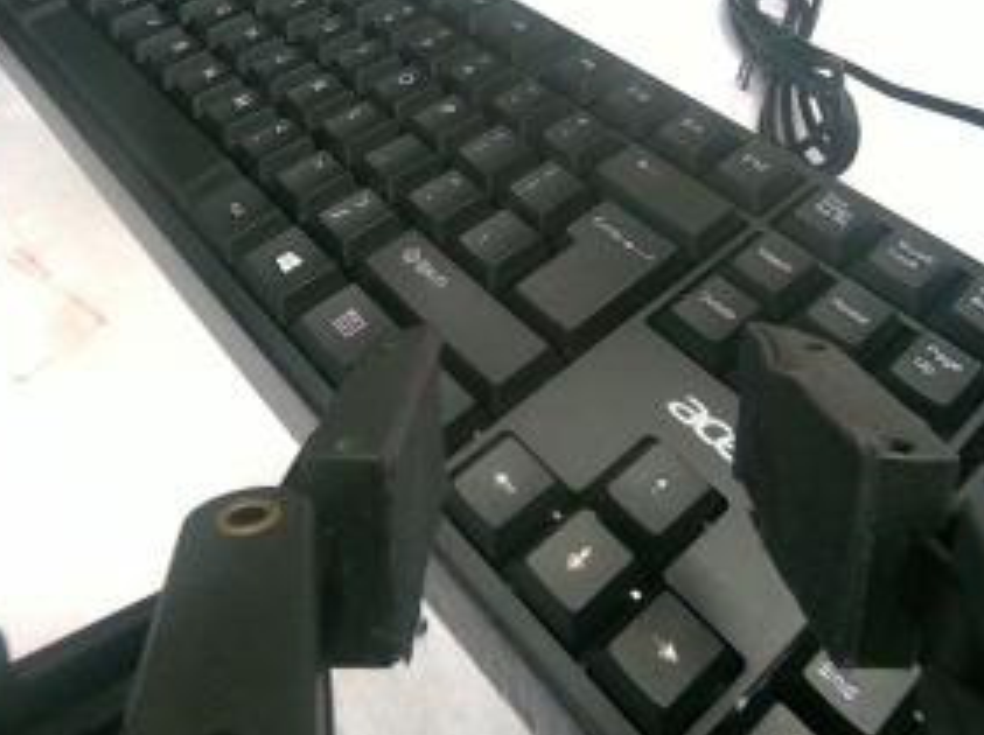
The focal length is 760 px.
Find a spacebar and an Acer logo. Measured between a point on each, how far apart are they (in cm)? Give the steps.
Spacebar: at (187, 166), depth ≈ 19.0 cm
Acer logo: at (691, 414), depth ≈ 14.4 cm
Difference across the image ≈ 13.0 cm
Depth difference = 19.0 - 14.4 = 4.6 cm
Total distance = √(difference across the image² + depth difference²) = √(13.0² + 4.6²) = 13.8 cm
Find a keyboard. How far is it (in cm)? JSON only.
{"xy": [404, 162], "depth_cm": 18.5}
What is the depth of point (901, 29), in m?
0.264
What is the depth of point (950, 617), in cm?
6.5
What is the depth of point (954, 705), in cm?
6.5
